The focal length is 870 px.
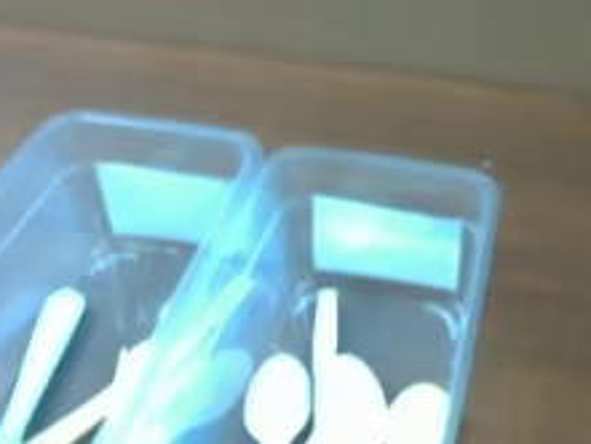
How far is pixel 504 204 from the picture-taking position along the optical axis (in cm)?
59.2

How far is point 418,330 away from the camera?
51.6 cm

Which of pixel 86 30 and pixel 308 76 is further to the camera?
pixel 86 30

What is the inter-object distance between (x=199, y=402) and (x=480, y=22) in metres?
0.365

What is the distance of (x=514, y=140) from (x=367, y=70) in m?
0.147

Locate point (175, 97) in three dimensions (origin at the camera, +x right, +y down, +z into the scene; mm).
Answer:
(-91, -99, 716)

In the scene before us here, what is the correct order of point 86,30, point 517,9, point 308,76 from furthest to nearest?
point 86,30 → point 308,76 → point 517,9

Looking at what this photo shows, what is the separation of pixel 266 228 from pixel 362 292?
7.3 cm

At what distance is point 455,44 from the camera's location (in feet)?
2.261

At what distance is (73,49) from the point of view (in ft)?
2.547

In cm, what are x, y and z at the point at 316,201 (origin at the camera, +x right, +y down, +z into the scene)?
(1.5, -1.2, 51.5)

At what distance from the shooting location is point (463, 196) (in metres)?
0.475

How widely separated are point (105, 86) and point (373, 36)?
0.712 feet

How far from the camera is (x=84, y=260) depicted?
581 millimetres

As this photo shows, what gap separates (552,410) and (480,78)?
326mm

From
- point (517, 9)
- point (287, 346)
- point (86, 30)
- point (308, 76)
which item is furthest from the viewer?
point (86, 30)

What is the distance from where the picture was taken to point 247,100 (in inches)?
27.79

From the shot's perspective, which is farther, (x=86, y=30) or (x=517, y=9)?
(x=86, y=30)

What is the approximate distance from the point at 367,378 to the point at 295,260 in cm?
9.7

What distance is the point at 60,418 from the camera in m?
0.501

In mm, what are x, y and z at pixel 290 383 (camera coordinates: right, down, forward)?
(0, 89, 492)

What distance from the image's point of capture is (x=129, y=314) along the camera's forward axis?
1.807 ft

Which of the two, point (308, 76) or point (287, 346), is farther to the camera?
point (308, 76)
